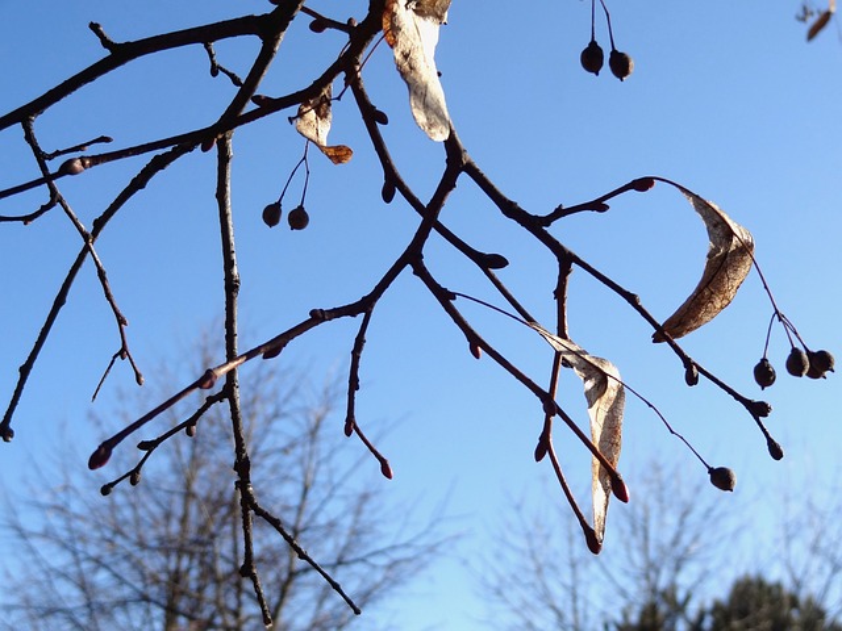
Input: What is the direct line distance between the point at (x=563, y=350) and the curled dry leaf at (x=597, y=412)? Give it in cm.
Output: approx. 2.3 centimeters
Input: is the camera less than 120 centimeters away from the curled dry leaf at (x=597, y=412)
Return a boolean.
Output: true
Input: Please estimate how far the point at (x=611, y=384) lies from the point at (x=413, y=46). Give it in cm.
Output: approx. 12.4 centimeters
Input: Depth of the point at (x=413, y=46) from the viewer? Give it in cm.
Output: approx. 44.7 centimeters
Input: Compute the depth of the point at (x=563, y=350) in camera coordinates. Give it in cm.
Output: approx. 48.6 centimeters
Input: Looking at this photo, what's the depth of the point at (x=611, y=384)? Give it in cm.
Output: approx. 49.5 centimeters
